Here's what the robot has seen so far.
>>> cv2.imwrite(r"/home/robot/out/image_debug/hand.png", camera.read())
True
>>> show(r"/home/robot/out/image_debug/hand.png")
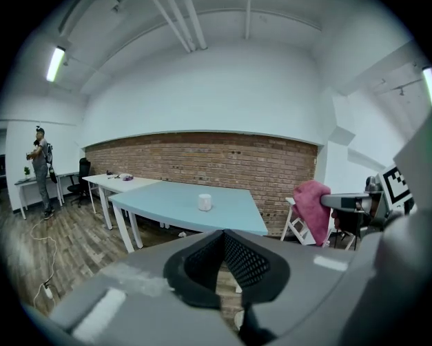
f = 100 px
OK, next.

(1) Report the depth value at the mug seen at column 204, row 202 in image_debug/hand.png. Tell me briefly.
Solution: About 62 centimeters from the camera.
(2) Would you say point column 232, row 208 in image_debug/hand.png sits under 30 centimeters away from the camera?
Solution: No
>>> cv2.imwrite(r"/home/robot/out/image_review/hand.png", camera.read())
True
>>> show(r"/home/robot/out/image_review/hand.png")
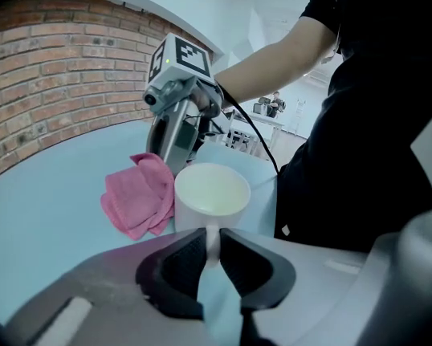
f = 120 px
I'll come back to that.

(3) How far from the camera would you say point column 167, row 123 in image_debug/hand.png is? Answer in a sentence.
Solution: It's roughly 118 centimeters from the lens.
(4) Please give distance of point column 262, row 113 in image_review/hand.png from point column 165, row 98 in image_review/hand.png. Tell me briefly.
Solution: Estimated: 259 centimeters.
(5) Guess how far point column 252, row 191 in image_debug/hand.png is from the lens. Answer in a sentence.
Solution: That's 121 centimeters.
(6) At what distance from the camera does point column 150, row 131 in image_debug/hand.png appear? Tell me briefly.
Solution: Depth: 123 centimeters.
